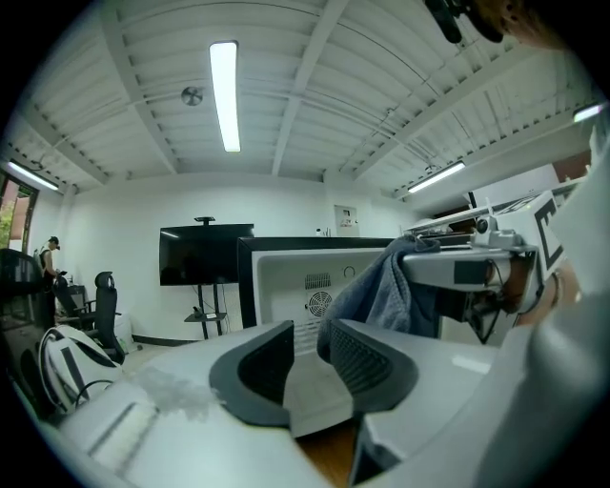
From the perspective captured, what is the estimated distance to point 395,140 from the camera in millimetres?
1615

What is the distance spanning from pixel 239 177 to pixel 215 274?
1612 millimetres

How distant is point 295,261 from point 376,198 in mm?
3070

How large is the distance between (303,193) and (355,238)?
2.37 metres

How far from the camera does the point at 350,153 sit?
2.09 meters

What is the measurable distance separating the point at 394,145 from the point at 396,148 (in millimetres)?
61

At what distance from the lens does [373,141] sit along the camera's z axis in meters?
1.78

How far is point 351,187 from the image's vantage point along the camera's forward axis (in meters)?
2.64

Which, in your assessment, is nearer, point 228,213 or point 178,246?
point 178,246

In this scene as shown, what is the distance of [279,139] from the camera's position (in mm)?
1563

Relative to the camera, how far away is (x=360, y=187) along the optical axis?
273.0 cm

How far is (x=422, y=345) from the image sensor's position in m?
0.06

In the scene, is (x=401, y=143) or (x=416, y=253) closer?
(x=416, y=253)

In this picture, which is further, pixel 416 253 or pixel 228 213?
pixel 228 213

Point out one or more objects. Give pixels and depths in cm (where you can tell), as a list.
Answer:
- fridge [287,277]: 42.9 cm
- cloth [381,291]

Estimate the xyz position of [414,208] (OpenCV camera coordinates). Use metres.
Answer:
(2.716, -1.057, 3.245)

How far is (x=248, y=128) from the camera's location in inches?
56.56

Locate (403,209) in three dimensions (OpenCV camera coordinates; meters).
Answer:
(2.330, -0.985, 3.190)
